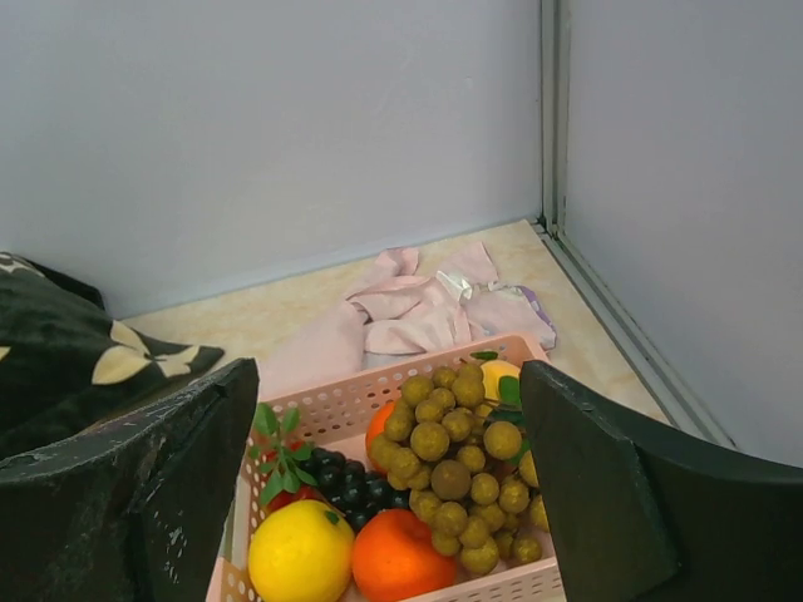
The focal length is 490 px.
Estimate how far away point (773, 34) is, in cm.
32.0
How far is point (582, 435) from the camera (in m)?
0.103
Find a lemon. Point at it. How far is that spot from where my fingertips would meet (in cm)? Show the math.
Where the fingertips would meet: at (389, 372), depth: about 14.9 cm
Lemon: at (299, 552), depth: about 35.2 cm
Ahead = object depth - fingertip depth = 35.2 - 14.9 = 20.3 cm
Right of the fingertips: about -7.0 cm
Down from the fingertips: about 15.8 cm
Total distance = sqrt(ahead^2 + right^2 + down^2) = sqrt(20.3^2 + (-7.0)^2 + 15.8^2) = 26.7 cm
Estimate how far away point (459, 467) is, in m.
0.344
